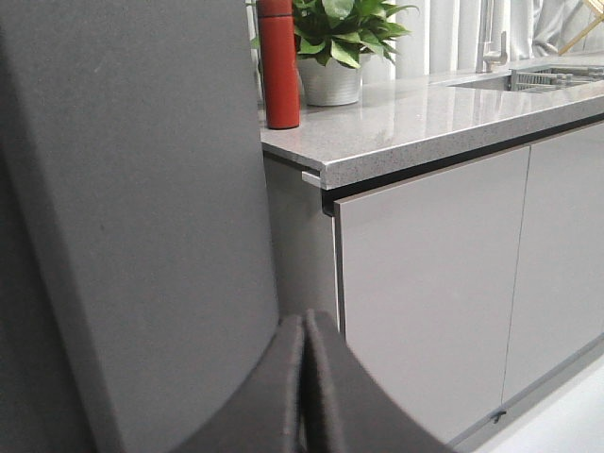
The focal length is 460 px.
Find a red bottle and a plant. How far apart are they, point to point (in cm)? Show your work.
Red bottle: pixel (276, 21), depth ~ 92.4 cm
Plant: pixel (341, 30), depth ~ 117.8 cm
Difference in the image plane ~ 17.0 cm
Depth difference = 117.8 - 92.4 = 25.4 cm
Distance = sqrt(difference in the image plane**2 + depth difference**2) = sqrt(17.0**2 + 25.4**2) = 30.6 cm
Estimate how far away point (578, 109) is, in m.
1.019
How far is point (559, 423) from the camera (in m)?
1.373
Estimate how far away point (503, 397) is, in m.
1.282
